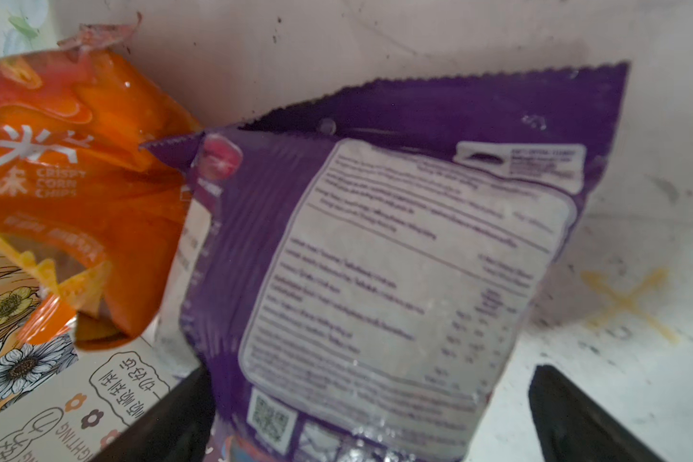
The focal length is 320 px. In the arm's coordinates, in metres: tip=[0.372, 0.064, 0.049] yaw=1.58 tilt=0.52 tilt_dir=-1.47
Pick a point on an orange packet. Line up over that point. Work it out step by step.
Orange packet: pixel (63, 194)
Going straight down, the gripper lands at: (418, 298)
Error right in the image ≈ -0.110 m
Error up in the image ≈ 0.039 m
Image right, in the arm's axes = (cos(yaw), sin(yaw)) = (cos(1.58), sin(1.58)) = (-0.009, 1.000)
Image up, in the arm's axes = (-sin(yaw), cos(yaw)) = (-1.000, -0.009)
Move = error right · image right + error up · image up = -0.110 · (-0.009, 1.000) + 0.039 · (-1.000, -0.009) = (-0.038, -0.110) m
Goal = tip + move = (0.372, 0.064) + (-0.038, -0.110) = (0.334, -0.046) m
Distance to move = √((-0.038)² + (-0.110)²) = 0.116 m
Lined up to begin with (within 0.02 m)? 0.116 ≥ 0.02, so no
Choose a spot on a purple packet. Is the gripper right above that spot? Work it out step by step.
Purple packet: pixel (396, 245)
Going straight down, the gripper lands at: (418, 298)
Error right in the image ≈ 0.006 m (as if seen from straight overhead; perspective puts the point's pixel left of the landing spot)
Error up in the image ≈ 0.049 m
Image right, in the arm's axes = (cos(yaw), sin(yaw)) = (cos(1.58), sin(1.58)) = (-0.009, 1.000)
Image up, in the arm's axes = (-sin(yaw), cos(yaw)) = (-1.000, -0.009)
Move = error right · image right + error up · image up = 0.006 · (-0.009, 1.000) + 0.049 · (-1.000, -0.009) = (-0.049, 0.006) m
Goal = tip + move = (0.372, 0.064) + (-0.049, 0.006) = (0.323, 0.070) m
Distance to move = √((-0.049)² + 0.006²) = 0.049 m
Lined up (within 0.02 m)? 0.049 ≥ 0.02, so no
